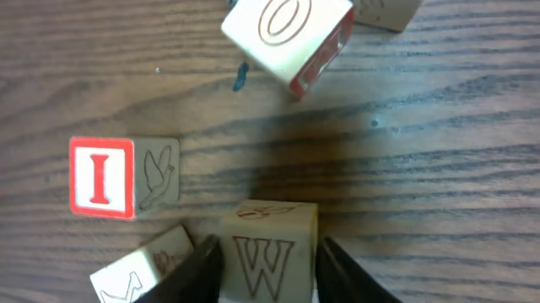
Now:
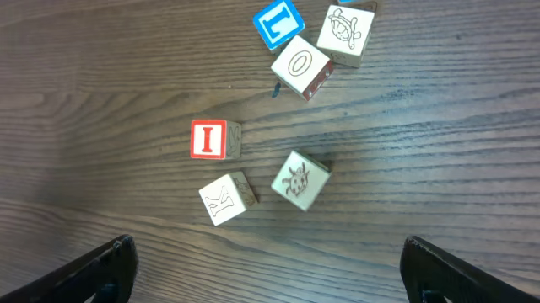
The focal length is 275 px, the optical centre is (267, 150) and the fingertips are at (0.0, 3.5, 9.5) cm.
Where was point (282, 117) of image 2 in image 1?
[252, 128]
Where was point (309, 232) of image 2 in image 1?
out of view
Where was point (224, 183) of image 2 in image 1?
[133, 268]
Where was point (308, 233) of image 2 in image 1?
out of view
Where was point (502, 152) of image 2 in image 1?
out of view
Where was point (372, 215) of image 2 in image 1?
out of view
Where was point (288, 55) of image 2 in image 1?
[258, 2]
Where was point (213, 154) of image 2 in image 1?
[112, 208]
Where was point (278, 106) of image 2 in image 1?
[244, 107]
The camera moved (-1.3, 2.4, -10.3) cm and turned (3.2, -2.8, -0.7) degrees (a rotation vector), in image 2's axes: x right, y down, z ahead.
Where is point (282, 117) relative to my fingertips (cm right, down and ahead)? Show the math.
In image 1: (252, 128)
Lens distortion: small
With the camera's turn undone = (252, 128) rotated by (-3.2, 2.8, 0.7) degrees = (266, 143)
Parallax in y = 143 − 117 = 26 px
Pixels from centre = 143 − 150 = -7 px
Depth = (focal length × move down − pixels from centre × move ahead) ÷ parallax = (275 × 2.4 − (-7) × (-10.3)) ÷ 26 = (660 − 72.1) ÷ 26 = 587.9 ÷ 26 = 22.6 cm
Right of the camera = (x − centre x) × depth ÷ focal length = (282 − 267) × 22.6 ÷ 275 = 1.2 cm
Down from the camera = (y − centre y) × depth ÷ focal length = (117 − 150) × 22.6 ÷ 275 = -2.7 cm
Offset = (right, down, depth) − fingertips = (1.2, -2.7, 22.6) − (0.0, 3.5, 9.5) = (1.2, -6.2, 13.1) cm
If I closed now, would that point be between the fingertips? no
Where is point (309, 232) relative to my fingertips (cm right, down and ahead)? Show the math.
In image 1: out of view, so can't triangulate
Estimated depth ≈ 21.4 cm
Right of the camera = (x − centre x) × depth ÷ focal length = (309 − 267) × 21.4 ÷ 275 = 3.3 cm
Down from the camera = (y − centre y) × depth ÷ focal length = (232 − 150) × 21.4 ÷ 275 = 6.4 cm
Offset = (right, down, depth) − fingertips = (3.3, 6.4, 21.4) − (0.0, 3.5, 9.5) = (3.3, 2.9, 11.9) cm
If I closed now, would that point be between the fingertips? no
